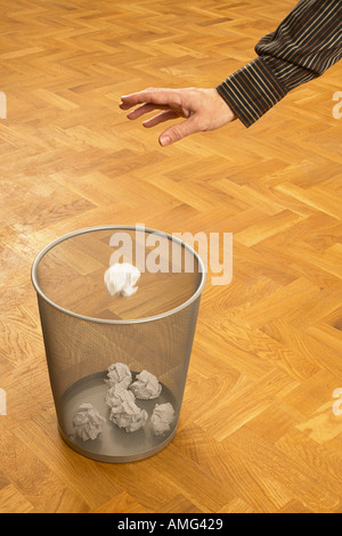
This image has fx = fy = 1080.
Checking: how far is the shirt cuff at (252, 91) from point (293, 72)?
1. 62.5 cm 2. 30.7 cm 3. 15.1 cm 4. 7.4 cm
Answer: 4
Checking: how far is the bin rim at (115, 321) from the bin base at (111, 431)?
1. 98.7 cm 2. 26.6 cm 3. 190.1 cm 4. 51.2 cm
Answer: 2
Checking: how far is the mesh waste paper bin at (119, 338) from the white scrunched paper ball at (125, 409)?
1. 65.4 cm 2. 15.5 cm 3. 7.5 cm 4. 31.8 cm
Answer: 2
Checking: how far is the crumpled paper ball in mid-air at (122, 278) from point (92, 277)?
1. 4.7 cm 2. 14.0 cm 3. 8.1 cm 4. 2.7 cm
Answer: 3
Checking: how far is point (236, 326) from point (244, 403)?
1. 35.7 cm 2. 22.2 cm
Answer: 2
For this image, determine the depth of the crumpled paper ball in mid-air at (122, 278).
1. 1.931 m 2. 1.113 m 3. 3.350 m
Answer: 1
